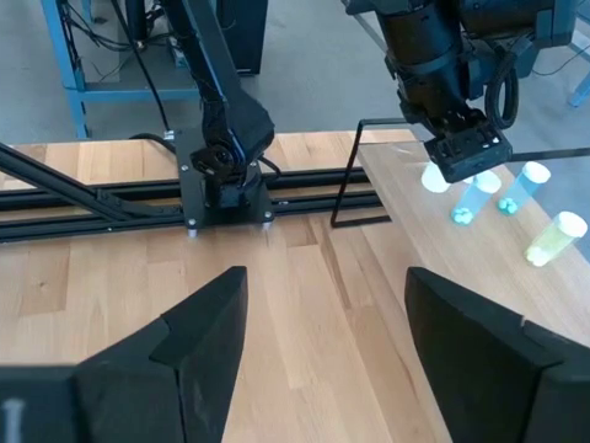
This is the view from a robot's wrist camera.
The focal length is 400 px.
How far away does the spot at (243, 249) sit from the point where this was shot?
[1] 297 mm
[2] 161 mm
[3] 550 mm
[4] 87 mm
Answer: 3
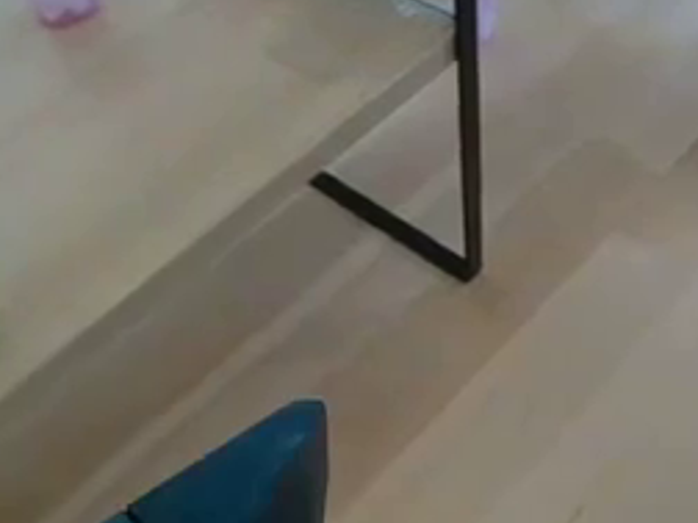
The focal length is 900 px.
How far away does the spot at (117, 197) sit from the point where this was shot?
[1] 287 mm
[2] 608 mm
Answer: 1
